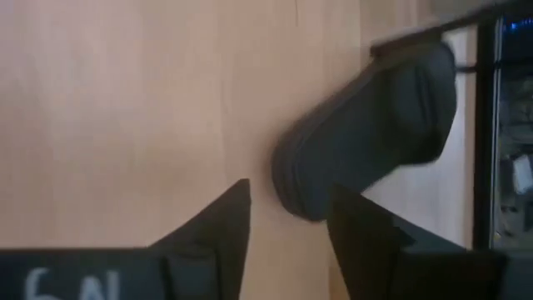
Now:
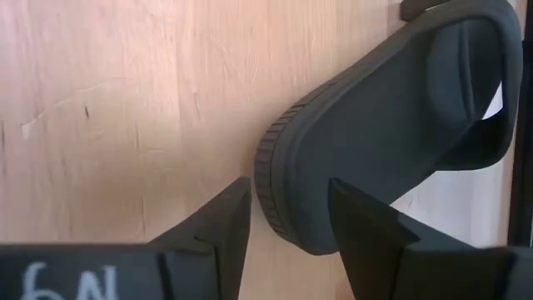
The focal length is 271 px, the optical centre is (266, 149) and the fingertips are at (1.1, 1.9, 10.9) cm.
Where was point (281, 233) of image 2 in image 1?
[286, 207]
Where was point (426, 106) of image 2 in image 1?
[392, 119]
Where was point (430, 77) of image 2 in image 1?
[393, 100]
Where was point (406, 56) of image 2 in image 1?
[373, 86]
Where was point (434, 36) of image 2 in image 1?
[392, 72]
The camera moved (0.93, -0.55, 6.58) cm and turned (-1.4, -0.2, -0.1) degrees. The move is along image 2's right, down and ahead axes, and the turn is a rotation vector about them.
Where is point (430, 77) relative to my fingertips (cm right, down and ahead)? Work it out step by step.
In image 1: (393, 100)
Lens distortion: small
Without the rotation = (393, 100) rotated by (1.4, 0.2, 0.1) degrees = (395, 93)
Shift in x = 395 - 430 = -35 px
Pixels from centre = 395 - 266 = 129 px
Depth = (focal length * move right - pixels from centre * move ahead) / shift = (271 * 0.93 - 129 * 6.58) / (-35) = (252.03 - 848.82) / (-35) = -596.79 / (-35) = 17.1 cm
Right of the camera ~ 10.5 cm
Down from the camera ~ -4.6 cm
Offset = (right, down, depth) - fingertips = (10.5, -4.6, 17.1) - (1.1, 1.9, 10.9) = (9.4, -6.5, 6.2) cm
Between the fingers? no
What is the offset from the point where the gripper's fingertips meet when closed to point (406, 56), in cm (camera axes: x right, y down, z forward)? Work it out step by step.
In image 1: (373, 86)
Lens distortion: small
Without the rotation = (373, 86) rotated by (1.4, 0.2, 0.1) degrees = (375, 79)
Shift in x = 375 - 406 = -31 px
Pixels from centre = 375 - 266 = 109 px
Depth = (focal length * move right - pixels from centre * move ahead) / shift = (271 * 0.93 - 109 * 6.58) / (-31) = (252.03 - 717.22) / (-31) = -465.19 / (-31) = 15.0 cm
Right of the camera ~ 7.9 cm
Down from the camera ~ -5.2 cm
Offset = (right, down, depth) - fingertips = (7.9, -5.2, 15.0) - (1.1, 1.9, 10.9) = (6.8, -7.1, 4.1) cm
Between the fingers? no
